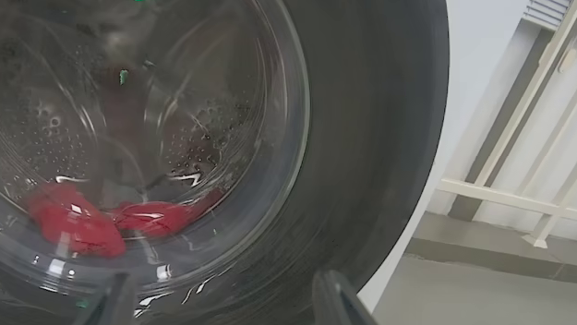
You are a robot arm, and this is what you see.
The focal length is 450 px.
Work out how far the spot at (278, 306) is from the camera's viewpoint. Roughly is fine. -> 0.40 m
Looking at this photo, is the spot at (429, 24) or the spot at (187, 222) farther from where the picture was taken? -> the spot at (187, 222)
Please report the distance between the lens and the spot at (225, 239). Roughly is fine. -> 0.42 m
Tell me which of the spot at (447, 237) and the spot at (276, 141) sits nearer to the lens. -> the spot at (276, 141)
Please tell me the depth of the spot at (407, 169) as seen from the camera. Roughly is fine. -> 0.37 m
